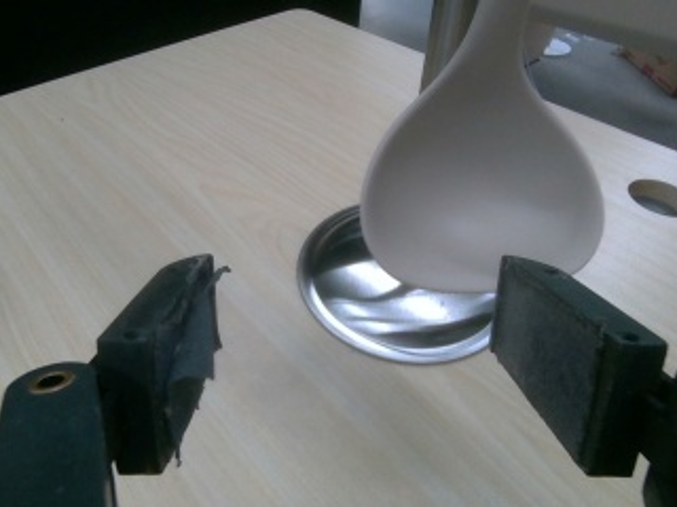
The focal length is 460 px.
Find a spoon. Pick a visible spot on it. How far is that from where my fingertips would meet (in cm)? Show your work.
Where the fingertips would meet: pixel (348, 280), depth ≈ 11.2 cm
Spoon: pixel (483, 195), depth ≈ 17.0 cm
Ahead = object depth − fingertip depth = 17.0 − 11.2 = 5.8 cm
Right of the fingertips ≈ 5.5 cm
Down from the fingertips ≈ -2.8 cm
Distance = √(ahead² + right² + down²) = √(5.8² + 5.5² + (-2.8)²) = 8.5 cm
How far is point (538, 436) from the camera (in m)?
0.238
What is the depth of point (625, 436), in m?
0.069
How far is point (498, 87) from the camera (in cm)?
15.4
